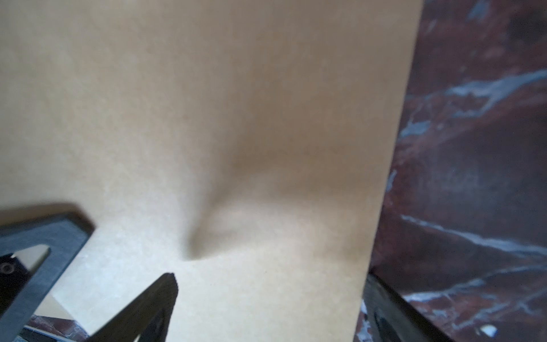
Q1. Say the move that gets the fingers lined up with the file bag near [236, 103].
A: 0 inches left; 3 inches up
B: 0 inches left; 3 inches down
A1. A

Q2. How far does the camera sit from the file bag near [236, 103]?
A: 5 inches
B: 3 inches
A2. B

